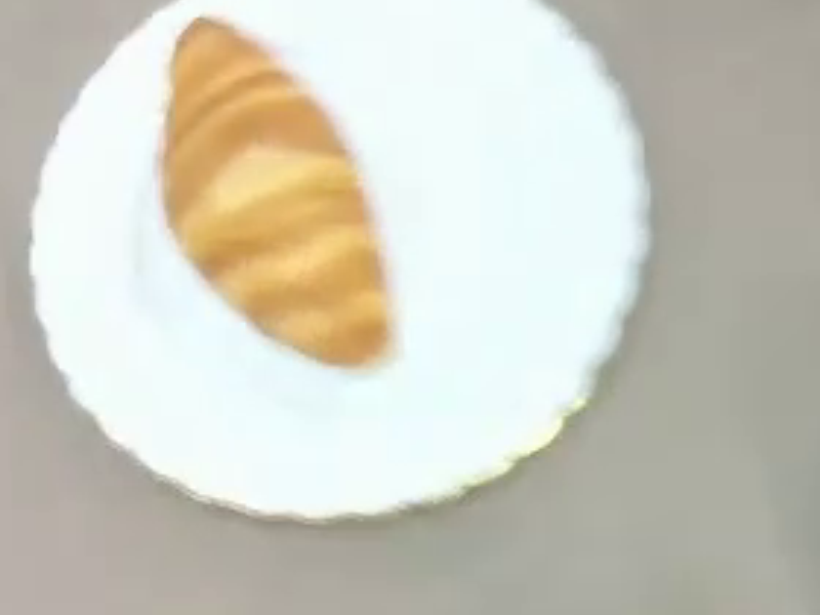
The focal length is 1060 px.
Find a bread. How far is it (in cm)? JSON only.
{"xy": [265, 194], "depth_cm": 33.3}
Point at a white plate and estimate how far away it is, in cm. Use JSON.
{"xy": [478, 112], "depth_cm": 38.4}
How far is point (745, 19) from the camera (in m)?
0.40
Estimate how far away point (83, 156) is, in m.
0.38
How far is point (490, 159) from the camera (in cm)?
37.9
